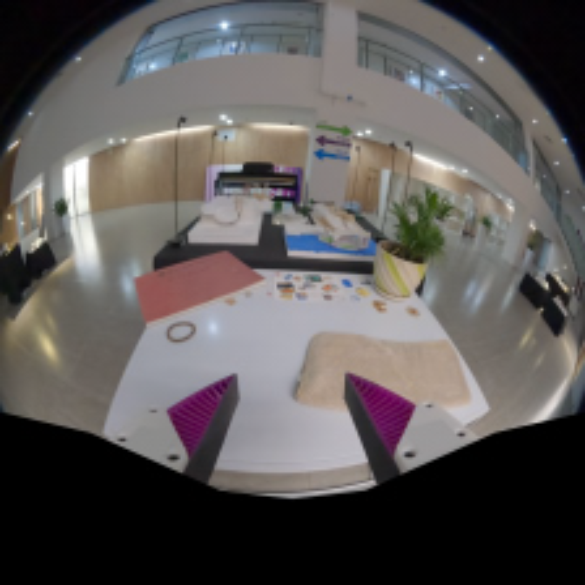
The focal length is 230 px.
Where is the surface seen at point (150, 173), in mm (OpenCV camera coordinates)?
(-3673, -3035, 4414)

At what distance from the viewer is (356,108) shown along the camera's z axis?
264.0cm

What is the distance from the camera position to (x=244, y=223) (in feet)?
3.545

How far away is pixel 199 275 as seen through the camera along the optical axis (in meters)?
0.675

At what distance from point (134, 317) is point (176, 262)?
116.3 centimetres

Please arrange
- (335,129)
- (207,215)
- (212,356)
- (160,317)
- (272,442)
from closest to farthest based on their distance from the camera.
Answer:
(272,442)
(212,356)
(160,317)
(207,215)
(335,129)

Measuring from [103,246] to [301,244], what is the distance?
3640 mm

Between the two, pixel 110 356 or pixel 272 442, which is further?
pixel 110 356

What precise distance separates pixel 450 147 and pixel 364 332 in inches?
192.07

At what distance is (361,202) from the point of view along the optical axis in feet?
18.456

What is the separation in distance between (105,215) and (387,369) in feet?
22.675

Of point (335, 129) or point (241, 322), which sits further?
point (335, 129)

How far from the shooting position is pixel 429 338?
0.542 metres

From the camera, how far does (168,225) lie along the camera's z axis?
3.530 metres

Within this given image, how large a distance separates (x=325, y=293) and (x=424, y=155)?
20.212 ft

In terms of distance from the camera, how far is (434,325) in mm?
591

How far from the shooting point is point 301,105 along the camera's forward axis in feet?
8.542

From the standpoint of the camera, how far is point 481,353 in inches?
62.47

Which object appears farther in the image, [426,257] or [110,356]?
[110,356]

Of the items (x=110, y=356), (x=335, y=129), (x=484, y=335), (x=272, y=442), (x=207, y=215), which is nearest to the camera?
(x=272, y=442)

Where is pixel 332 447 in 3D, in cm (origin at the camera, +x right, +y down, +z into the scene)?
(6.4, 24.9, 29.7)

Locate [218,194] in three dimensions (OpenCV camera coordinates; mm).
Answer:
(-1305, -1692, 3588)

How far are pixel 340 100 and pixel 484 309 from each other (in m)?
3.752
